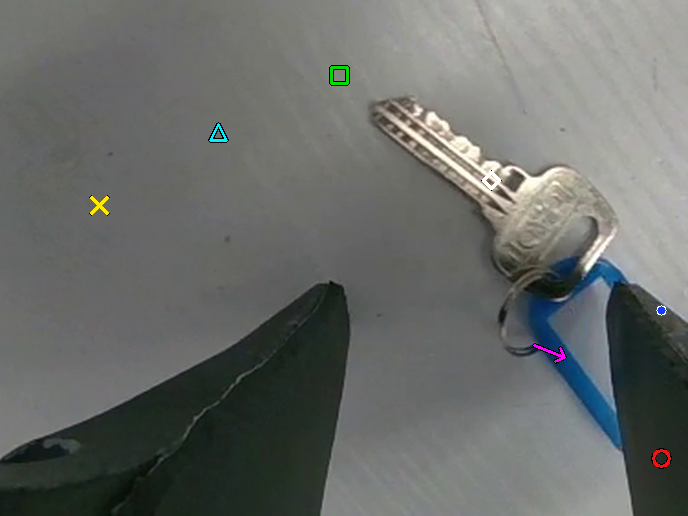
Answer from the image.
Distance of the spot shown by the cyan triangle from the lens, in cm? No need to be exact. around 15 centimetres
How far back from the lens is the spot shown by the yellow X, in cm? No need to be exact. around 16 centimetres
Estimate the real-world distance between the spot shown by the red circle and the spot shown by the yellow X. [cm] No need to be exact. around 11 centimetres
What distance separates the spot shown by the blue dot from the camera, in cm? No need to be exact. around 12 centimetres
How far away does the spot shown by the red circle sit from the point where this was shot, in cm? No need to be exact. around 10 centimetres
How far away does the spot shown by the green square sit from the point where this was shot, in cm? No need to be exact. around 15 centimetres
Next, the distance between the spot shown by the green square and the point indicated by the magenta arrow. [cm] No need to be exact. around 7 centimetres
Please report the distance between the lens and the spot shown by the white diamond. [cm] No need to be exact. around 15 centimetres
